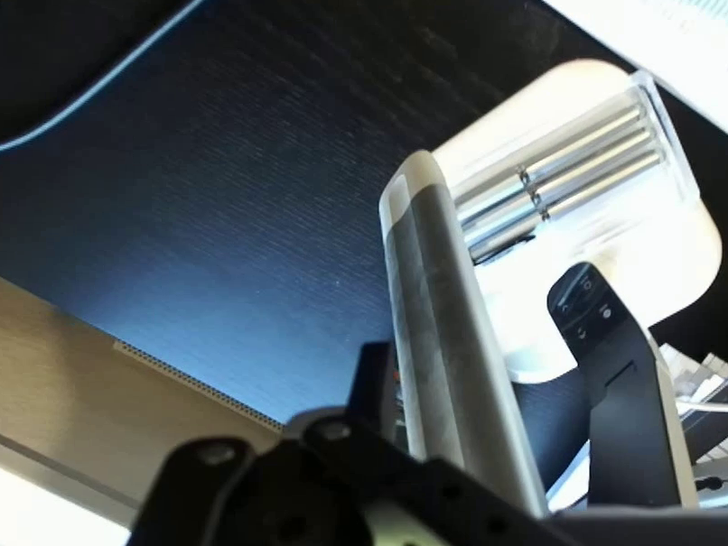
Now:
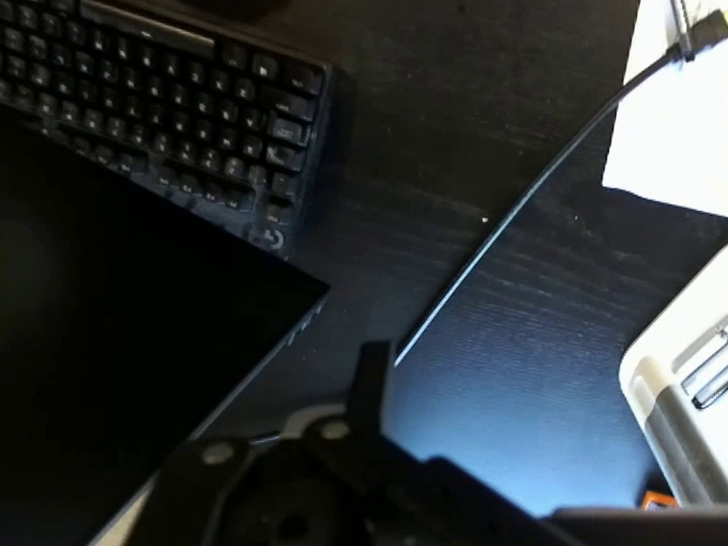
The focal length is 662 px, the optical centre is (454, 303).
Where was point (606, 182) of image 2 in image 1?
out of view
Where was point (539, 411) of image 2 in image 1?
[274, 227]
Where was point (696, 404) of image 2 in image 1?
[472, 260]
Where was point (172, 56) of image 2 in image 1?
out of view
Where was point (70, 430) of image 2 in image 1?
out of view
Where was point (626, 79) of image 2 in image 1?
out of view
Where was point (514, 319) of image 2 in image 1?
[267, 85]
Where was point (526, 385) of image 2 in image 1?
[264, 186]
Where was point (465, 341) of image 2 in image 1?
[193, 98]
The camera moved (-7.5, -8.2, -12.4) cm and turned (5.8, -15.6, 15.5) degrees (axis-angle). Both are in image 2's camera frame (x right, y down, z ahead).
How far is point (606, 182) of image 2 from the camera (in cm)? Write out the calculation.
Same point in image 1: out of view, so can't triangulate
Depth by eye ≈ 49.2 cm
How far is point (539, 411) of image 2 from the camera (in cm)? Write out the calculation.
Same point in image 1: (274, 227)
Lens distortion: small
With the camera's turn undone = (274, 227) rotated by (-5.8, 15.6, -15.5) degrees = (453, 320)
Parallax in y = 320 - 411 = -91 px
Pixels from centre = 320 - 303 = 17 px
Depth = (focal length × move down - pixels from centre × move ahead) / parallax = (662 × (-8.2) - 17 × (-12.4)) / (-91) = (-5428.4 - (-210.8)) / (-91) = -5217.6 / (-91) = 57.3 cm
